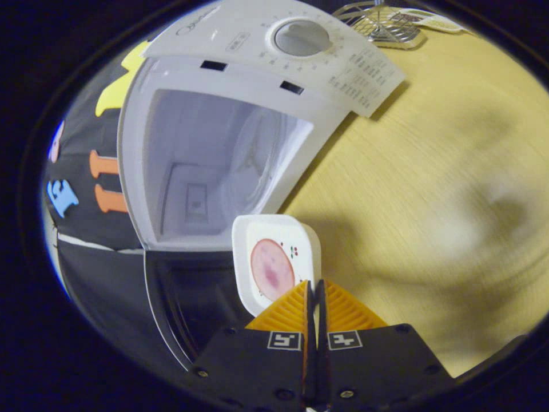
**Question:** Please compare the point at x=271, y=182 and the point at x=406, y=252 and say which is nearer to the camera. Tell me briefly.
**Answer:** Should be the point at x=406, y=252.

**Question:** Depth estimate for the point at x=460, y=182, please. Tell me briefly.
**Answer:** That's 0.087 m.

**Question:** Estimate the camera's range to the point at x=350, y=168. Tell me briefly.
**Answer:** Estimated at 0.195 m.

